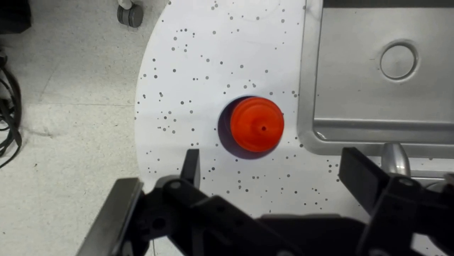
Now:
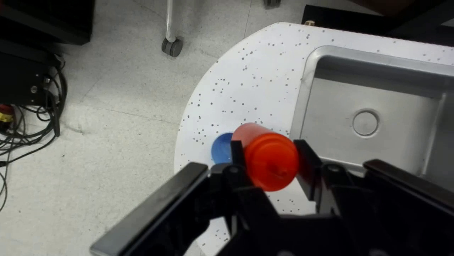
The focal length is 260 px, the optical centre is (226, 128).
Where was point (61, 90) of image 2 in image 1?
[13, 91]
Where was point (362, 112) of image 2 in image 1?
[392, 46]
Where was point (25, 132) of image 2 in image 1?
out of view
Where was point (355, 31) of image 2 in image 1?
out of view
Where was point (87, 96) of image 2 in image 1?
[45, 92]
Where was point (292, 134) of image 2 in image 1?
[301, 95]
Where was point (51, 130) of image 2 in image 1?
[14, 139]
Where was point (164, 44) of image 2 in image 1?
[119, 13]
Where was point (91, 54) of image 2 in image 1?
[37, 42]
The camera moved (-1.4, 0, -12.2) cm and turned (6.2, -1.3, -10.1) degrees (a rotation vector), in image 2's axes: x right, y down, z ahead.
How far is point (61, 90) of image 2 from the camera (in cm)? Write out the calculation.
Same point in image 1: (13, 91)
Lens distortion: small
With the camera's turn undone = (13, 91) rotated by (-6.2, 1.3, 10.1) degrees = (33, 85)
Disparity in x = 33 - 61 = -28 px
Pixels from centre = 33 - 226 = -193 px
Depth = (focal length · move right - pixels from centre · move ahead) / disparity = (260 · (-1.4) - (-193) · (-12.2)) / (-28) = (-364 - 2354.6) / (-28) = -2718.6 / (-28) = 97.1 cm
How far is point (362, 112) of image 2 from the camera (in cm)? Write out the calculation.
Same point in image 1: (392, 46)
Lens distortion: small
With the camera's turn undone = (392, 46) rotated by (-6.2, 1.3, 10.1) degrees = (406, 105)
Disparity in x = 406 - 362 = 44 px
Pixels from centre = 406 - 226 = 180 px
Depth = (focal length · move right - pixels from centre · move ahead) / disparity = (260 · (-1.4) - 180 · (-12.2)) / 44 = (-364 - (-2196)) / 44 = 1832 / 44 = 41.6 cm
